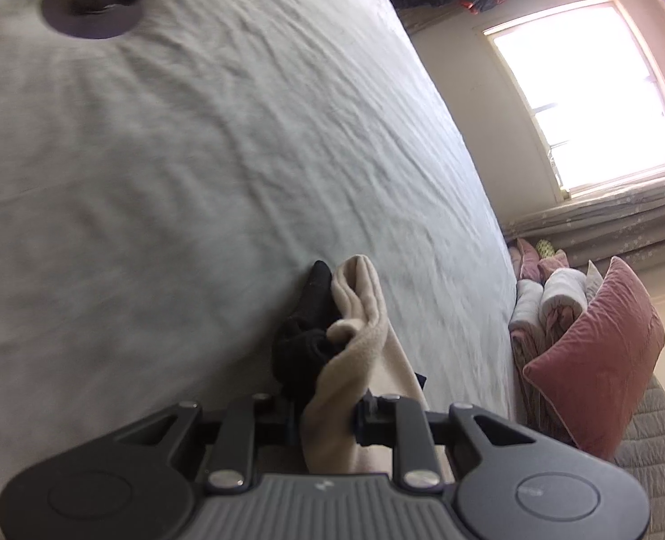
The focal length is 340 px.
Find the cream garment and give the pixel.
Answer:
(359, 327)

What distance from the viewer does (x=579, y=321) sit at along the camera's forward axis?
75.3cm

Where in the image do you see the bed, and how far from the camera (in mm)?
[170,188], 154 mm

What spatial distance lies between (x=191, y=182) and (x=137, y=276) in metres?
0.063

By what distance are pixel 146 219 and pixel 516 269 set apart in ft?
6.243

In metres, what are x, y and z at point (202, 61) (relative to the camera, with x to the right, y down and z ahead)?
(-0.092, -0.155, 0.198)

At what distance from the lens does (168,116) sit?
0.163 meters

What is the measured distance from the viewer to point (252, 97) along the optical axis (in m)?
0.231

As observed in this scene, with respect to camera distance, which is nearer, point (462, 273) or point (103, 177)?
point (103, 177)

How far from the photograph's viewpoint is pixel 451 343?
1.400 feet

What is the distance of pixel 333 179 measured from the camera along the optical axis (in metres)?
0.288

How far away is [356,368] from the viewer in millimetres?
114

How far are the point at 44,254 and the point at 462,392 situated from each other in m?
0.471

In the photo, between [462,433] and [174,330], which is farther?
[174,330]

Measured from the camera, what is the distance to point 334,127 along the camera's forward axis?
0.325 m

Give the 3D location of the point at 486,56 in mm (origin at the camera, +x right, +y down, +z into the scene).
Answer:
(1098, -1559, 1858)

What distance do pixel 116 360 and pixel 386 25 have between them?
123.5 centimetres

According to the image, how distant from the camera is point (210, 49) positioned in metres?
0.208
